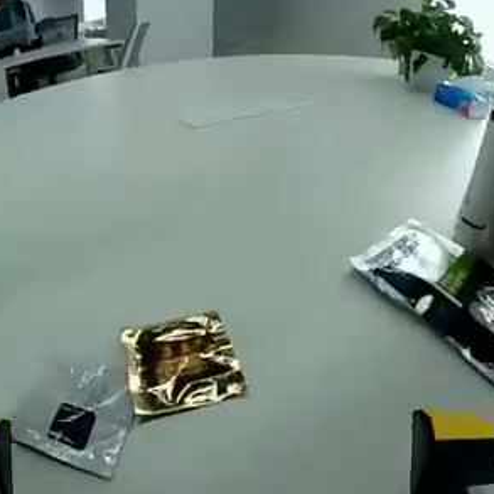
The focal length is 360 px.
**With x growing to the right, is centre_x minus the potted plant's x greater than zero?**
no

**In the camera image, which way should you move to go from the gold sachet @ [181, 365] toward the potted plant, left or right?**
right

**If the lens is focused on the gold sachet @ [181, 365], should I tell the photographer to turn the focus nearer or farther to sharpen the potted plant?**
farther

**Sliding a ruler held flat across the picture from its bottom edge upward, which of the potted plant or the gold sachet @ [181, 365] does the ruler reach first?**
the gold sachet

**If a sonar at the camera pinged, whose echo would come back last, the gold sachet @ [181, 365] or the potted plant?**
the potted plant

